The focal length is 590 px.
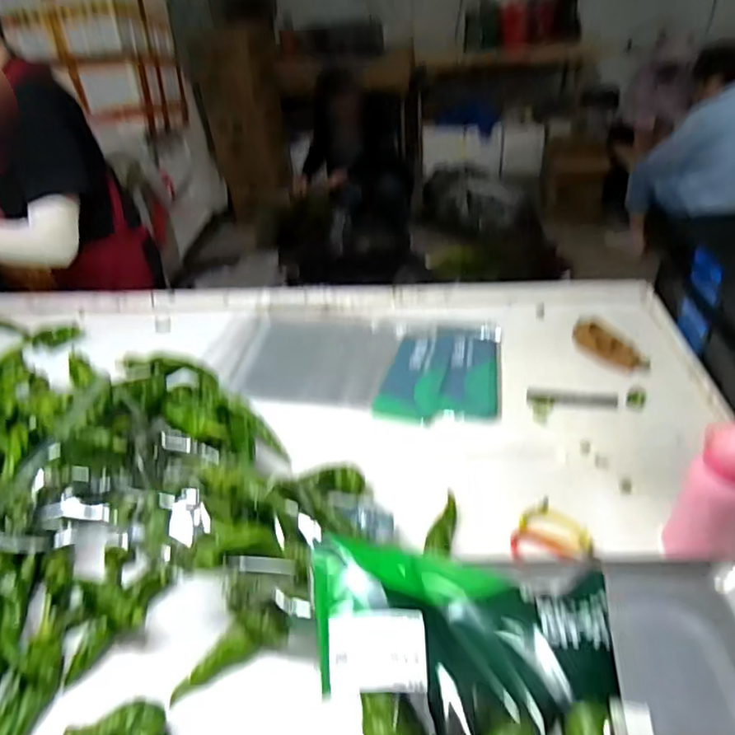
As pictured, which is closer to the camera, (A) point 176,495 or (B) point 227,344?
(A) point 176,495

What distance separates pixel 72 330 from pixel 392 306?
2.108 feet

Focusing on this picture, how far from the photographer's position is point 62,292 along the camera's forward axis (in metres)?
1.31

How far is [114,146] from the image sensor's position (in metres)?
2.20

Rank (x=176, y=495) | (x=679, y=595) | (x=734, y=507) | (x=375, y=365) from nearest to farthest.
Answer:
(x=679, y=595) → (x=734, y=507) → (x=176, y=495) → (x=375, y=365)

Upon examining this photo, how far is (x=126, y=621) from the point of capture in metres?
0.65

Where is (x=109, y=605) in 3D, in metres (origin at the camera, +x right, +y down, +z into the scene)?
(-0.287, 0.264, 0.659)

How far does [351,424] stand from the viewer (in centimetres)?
95.1

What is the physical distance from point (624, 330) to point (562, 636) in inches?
34.18

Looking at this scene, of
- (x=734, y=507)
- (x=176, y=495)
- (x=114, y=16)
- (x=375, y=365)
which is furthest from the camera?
(x=114, y=16)

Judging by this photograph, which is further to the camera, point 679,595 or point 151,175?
point 151,175

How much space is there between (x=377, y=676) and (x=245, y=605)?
0.36m

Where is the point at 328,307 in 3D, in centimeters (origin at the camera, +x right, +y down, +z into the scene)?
(-8.1, -12.4, 123.1)

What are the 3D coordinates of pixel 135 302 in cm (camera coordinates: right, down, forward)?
(-49.5, -13.8, 126.8)

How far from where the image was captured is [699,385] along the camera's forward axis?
0.97 metres

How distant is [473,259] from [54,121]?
1.91m

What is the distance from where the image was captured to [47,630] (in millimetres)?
655

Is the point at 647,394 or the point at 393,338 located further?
the point at 393,338

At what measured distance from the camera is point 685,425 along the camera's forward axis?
889 millimetres

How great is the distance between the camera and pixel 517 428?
3.019 feet

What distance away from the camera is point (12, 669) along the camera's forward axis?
25.31 inches

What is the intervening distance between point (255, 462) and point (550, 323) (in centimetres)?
62.3

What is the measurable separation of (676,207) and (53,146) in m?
2.40
